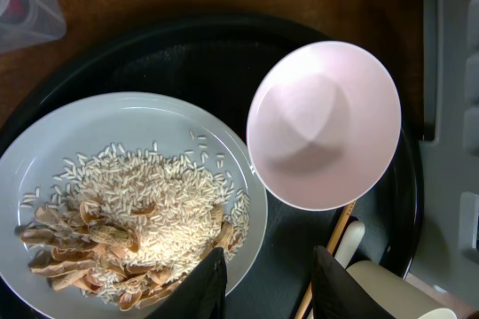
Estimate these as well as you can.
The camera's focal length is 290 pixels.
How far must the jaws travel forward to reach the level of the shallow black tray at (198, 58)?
approx. 152 mm
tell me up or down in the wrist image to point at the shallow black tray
up
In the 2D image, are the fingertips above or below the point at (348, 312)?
above
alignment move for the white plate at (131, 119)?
left: 98 mm; up: 9 mm
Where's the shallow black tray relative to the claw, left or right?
left
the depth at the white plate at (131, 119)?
approx. 202 mm
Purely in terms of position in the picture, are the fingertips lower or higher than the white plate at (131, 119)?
lower
